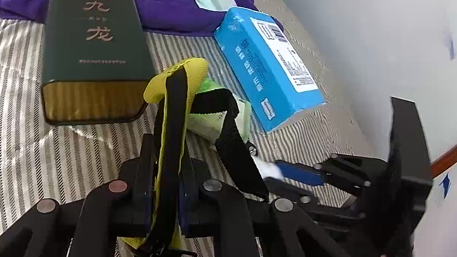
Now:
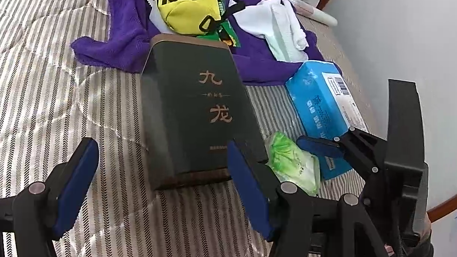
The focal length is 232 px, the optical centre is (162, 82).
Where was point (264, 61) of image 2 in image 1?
[181, 6]
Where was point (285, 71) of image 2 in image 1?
[209, 18]
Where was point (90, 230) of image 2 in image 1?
out of view
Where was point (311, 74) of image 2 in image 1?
[236, 18]
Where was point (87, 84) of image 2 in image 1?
[2, 34]
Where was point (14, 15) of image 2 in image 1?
out of view
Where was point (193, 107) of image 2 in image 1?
[71, 27]
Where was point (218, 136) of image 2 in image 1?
[92, 51]
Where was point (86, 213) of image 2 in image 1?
out of view
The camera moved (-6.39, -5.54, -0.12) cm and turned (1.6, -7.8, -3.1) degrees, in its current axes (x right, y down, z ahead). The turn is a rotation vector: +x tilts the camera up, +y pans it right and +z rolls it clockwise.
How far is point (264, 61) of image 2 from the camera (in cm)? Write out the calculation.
In image 1: (181, 6)
Lens distortion: too large to triangulate
Depth ≈ 26.6 cm
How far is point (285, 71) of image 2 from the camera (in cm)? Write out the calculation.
In image 1: (209, 18)
Lens distortion: too large to triangulate
Depth ≈ 28.1 cm
